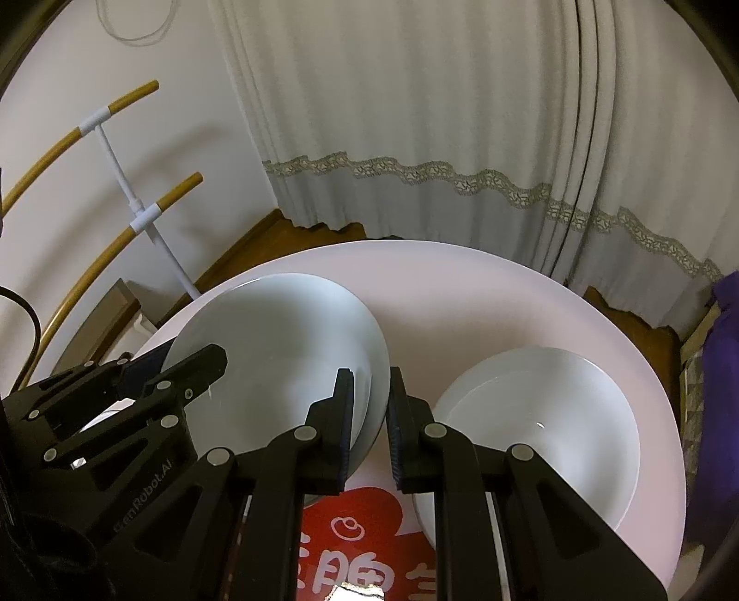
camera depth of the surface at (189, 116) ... 97.5 cm
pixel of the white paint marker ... not in frame
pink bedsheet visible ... NO
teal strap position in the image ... teal strap not found
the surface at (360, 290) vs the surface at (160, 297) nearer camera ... the surface at (360, 290)
